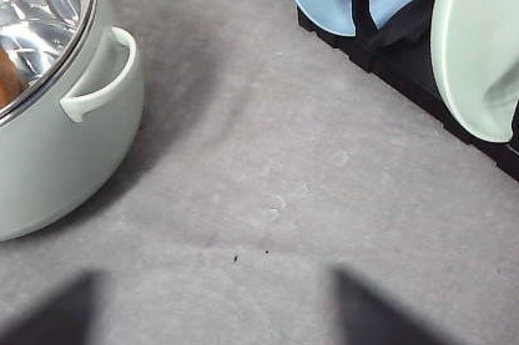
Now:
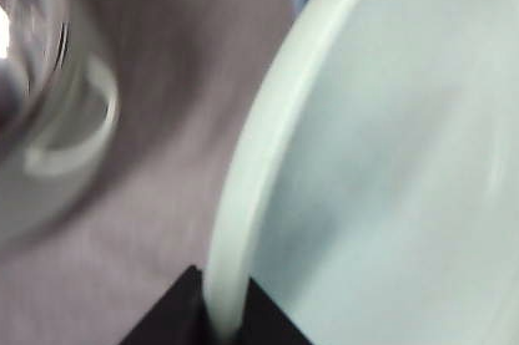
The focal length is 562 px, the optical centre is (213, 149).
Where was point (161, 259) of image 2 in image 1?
[190, 224]
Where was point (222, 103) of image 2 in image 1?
[238, 94]
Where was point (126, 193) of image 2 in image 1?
[156, 174]
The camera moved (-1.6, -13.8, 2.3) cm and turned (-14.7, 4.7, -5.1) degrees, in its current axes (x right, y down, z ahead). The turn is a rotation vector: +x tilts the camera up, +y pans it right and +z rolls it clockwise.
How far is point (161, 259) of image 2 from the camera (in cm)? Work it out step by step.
Same point in image 1: (190, 224)
Lens distortion: small
With the camera's turn undone = (190, 224) rotated by (14.7, -4.7, 5.1) degrees = (143, 75)
Parallax in y = 75 - 259 = -184 px
Pixels from centre = 75 - 149 = -74 px
Depth = (focal length * move down - pixels from centre * move ahead) / parallax = (562 * (-13.8) - (-74) * 2.3) / (-184) = (-7755.6 - (-170.2)) / (-184) = -7585.4 / (-184) = 41.2 cm
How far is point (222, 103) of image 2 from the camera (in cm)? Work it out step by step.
Same point in image 1: (238, 94)
Lens distortion: small
With the camera's turn undone = (238, 94) rotated by (14.7, -4.7, 5.1) degrees = (204, -58)
Parallax in y = -58 - 103 = -161 px
Pixels from centre = -58 - 149 = -207 px
Depth = (focal length * move down - pixels from centre * move ahead) / parallax = (562 * (-13.8) - (-207) * 2.3) / (-161) = (-7755.6 - (-476.1)) / (-161) = -7279.5 / (-161) = 45.2 cm
